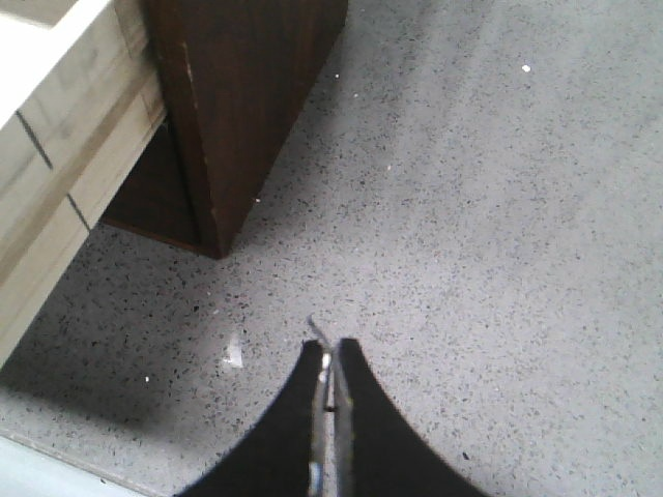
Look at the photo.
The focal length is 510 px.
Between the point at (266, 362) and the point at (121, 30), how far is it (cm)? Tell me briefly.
Going straight from the point at (121, 30) to the point at (266, 362) covers 17.8 centimetres.
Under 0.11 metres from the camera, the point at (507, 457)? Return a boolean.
False
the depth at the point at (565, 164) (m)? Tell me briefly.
From where the picture was taken, the point at (565, 164) is about 0.373 metres away.
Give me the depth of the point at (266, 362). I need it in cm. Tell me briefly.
The distance from the camera to the point at (266, 362) is 27.5 centimetres.
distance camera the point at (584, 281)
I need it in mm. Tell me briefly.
From the lens, the point at (584, 281) is about 321 millimetres away.
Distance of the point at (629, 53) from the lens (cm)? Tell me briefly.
Looking through the camera, the point at (629, 53) is about 45.2 centimetres away.
